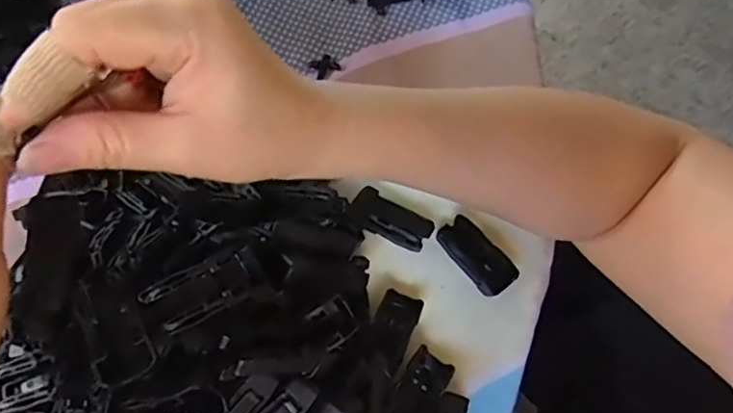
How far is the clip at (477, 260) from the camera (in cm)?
32.4
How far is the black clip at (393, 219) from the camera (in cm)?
32.7
